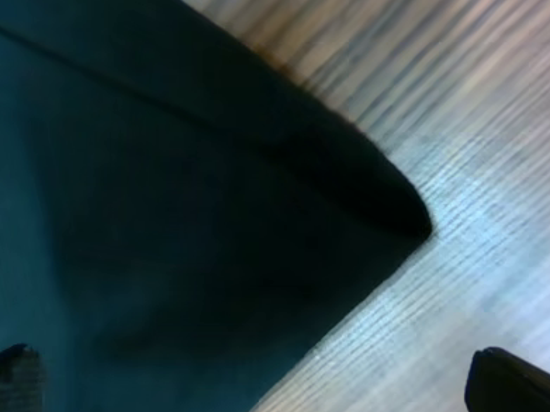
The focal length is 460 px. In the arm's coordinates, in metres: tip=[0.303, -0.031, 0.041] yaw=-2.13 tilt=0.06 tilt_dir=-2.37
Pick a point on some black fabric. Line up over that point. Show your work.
Black fabric: at (44, 114)
Spot straight below the gripper: (245, 245)
Offset right in the image ≈ -0.054 m
Offset up in the image ≈ 0.041 m
Image right, in the arm's axes = (cos(yaw), sin(yaw)) = (cos(-2.13), sin(-2.13)) = (-0.531, -0.848)
Image up, in the arm's axes = (-sin(yaw), cos(yaw)) = (0.848, -0.531)
Move = offset right * image right + offset up * image up = -0.054 * (-0.531, -0.848) + 0.041 * (0.848, -0.531) = (0.063, 0.024) m
Goal = tip + move = (0.303, -0.031) + (0.063, 0.024) = (0.366, -0.007) m
Distance to move = sqrt(0.063^2 + 0.024^2) = 0.067 m
Lined up already (within 0.02 m)? 0.067 >= 0.02, so no
